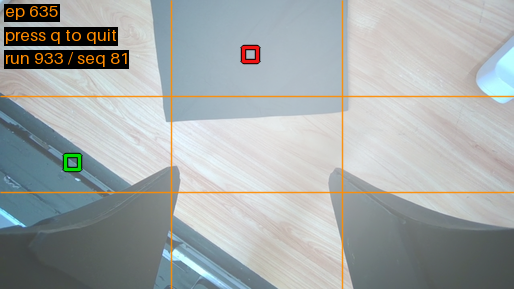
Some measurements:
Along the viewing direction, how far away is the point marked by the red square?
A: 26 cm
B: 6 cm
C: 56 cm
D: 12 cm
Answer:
A: 26 cm
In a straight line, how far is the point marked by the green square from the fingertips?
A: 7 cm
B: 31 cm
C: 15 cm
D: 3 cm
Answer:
B: 31 cm
